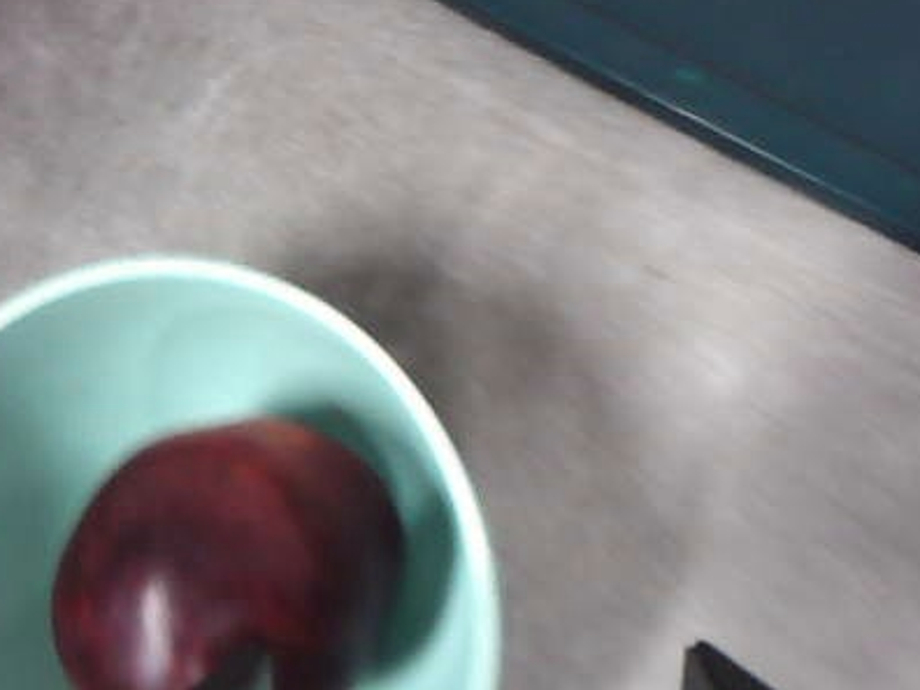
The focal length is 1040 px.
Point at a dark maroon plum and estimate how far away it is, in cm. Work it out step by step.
Position in the image: (249, 530)
Edges: (60, 564), (396, 584)
Apparent span = √((396 - 60)² + (584 - 564)²) = 337 px
Real span ≈ 6.0 cm
Distance = focal length × real span / apparent span = 1040 × 6.0 / 337 = 18.5 cm
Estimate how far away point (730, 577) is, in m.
0.209
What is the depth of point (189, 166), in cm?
24.4
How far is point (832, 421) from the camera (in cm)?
20.7
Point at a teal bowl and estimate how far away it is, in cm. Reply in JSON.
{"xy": [115, 356], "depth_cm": 20.5}
